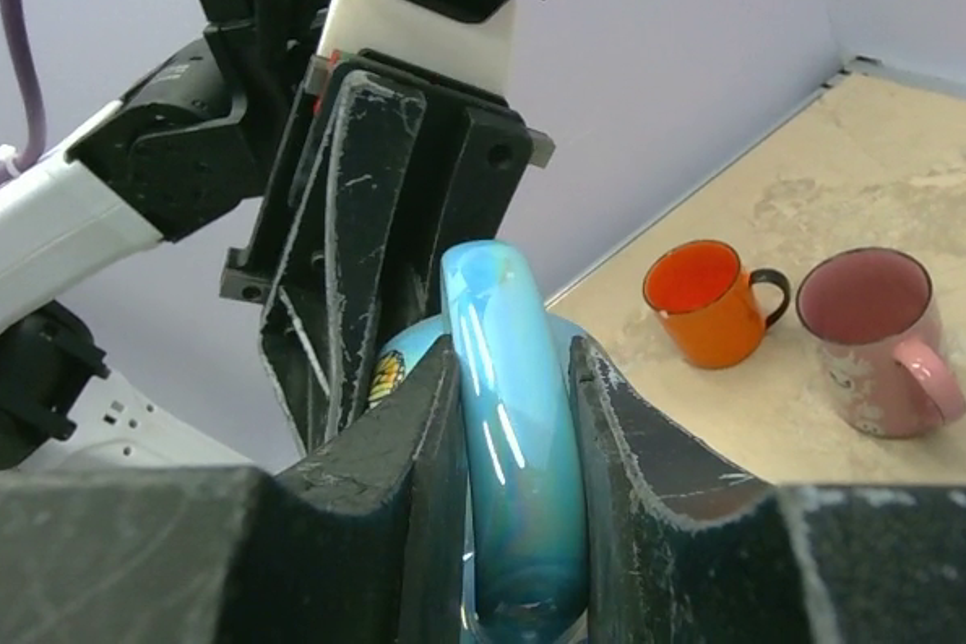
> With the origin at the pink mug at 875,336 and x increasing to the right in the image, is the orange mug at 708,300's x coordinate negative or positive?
negative
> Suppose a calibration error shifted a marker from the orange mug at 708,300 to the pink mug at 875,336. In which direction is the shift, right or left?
right
